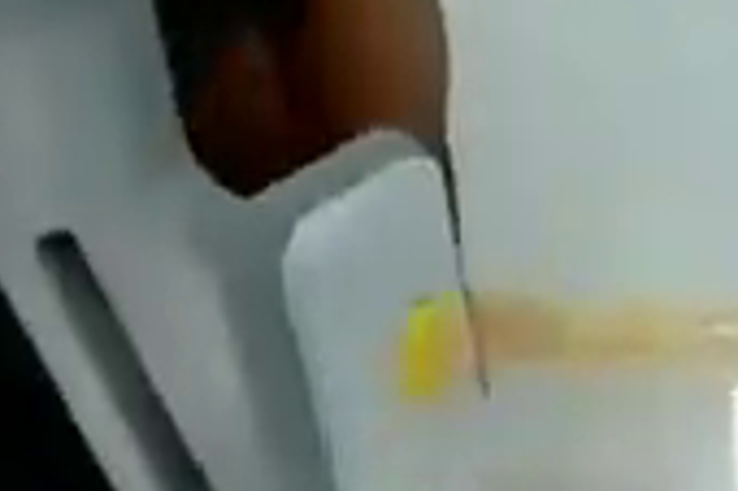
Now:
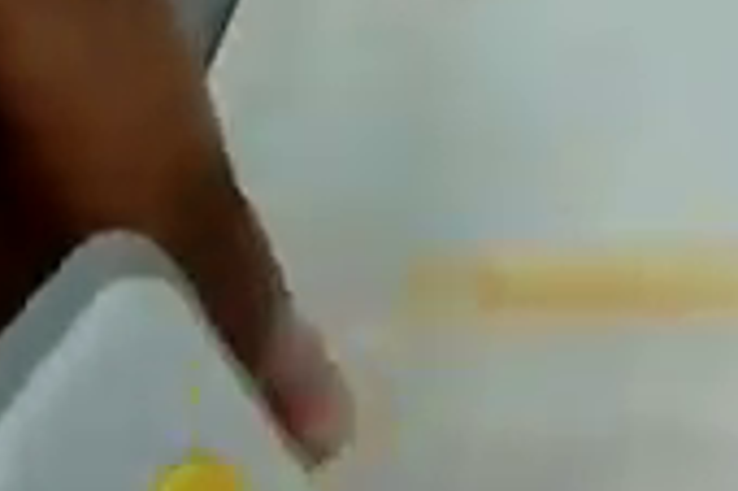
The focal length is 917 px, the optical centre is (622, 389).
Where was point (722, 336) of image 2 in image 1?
[674, 390]
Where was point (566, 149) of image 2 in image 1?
[529, 212]
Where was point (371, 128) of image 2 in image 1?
hidden
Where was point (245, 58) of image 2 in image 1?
hidden
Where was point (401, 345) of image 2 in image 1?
hidden
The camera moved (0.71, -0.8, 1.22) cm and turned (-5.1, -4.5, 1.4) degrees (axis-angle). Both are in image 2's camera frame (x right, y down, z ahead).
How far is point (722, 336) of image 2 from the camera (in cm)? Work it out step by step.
Match in image 1: (674, 390)
Lens distortion: small
Without the rotation = (674, 390) rotated by (5.1, 4.5, -1.4) degrees = (746, 306)
Shift in y = 306 - 336 = -30 px
Pixels from centre = 306 - 389 = -83 px
Depth = (focal length * move down - pixels from centre * move ahead) / shift = (917 * (-0.8) - (-83) * 1.22) / (-30) = (-733.6 - (-101.26)) / (-30) = -632.34 / (-30) = 21.1 cm
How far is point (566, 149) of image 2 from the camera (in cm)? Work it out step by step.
Match in image 1: (529, 212)
Lens distortion: small
Without the rotation = (529, 212) rotated by (5.1, 4.5, -1.4) degrees = (595, 128)
Shift in x = 595 - 566 = 29 px
Pixels from centre = 595 - 622 = -27 px
Depth = (focal length * move right - pixels from centre * move ahead) / shift = (917 * 0.71 - (-27) * 1.22) / 29 = (651.07 - (-32.94)) / 29 = 684.01 / 29 = 23.6 cm
